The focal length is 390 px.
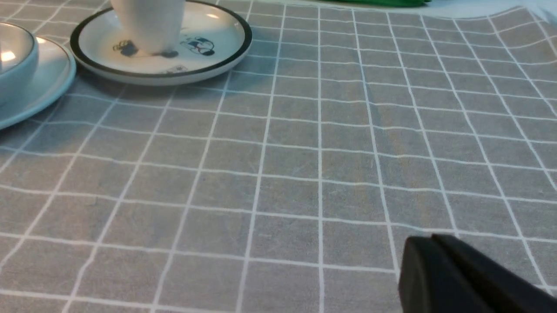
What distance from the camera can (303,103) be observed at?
38.9 centimetres

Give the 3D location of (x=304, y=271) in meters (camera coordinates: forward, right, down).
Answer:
(0.254, 0.012, 0.069)

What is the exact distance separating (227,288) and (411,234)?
0.133 m

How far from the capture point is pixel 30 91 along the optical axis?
341 millimetres

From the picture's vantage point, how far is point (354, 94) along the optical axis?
1.333 feet

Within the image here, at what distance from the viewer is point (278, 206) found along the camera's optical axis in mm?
291

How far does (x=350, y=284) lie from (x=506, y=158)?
198 millimetres

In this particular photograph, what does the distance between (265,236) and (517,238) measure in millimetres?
180

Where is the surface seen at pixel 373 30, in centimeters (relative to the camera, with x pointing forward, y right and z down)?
(51.7, 11.4, -17.5)

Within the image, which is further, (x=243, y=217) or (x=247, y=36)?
(x=247, y=36)

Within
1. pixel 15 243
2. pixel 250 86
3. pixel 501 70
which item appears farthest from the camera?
pixel 501 70

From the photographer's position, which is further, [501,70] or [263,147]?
[501,70]

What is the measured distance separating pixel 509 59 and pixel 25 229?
0.522 m

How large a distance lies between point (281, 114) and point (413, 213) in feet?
0.498

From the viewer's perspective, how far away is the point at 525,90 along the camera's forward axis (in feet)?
1.411

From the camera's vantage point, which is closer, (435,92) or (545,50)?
(435,92)

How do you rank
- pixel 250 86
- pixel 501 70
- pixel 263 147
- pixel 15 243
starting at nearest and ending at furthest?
1. pixel 15 243
2. pixel 263 147
3. pixel 250 86
4. pixel 501 70

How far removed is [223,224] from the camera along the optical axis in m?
0.277

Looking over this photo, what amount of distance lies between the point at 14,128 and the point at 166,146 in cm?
13.0

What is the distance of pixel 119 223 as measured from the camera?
0.892ft

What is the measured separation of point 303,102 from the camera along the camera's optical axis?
38.9 cm

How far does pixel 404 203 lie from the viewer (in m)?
0.302

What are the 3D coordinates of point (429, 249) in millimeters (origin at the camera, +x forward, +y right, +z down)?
(100, 36, 22)
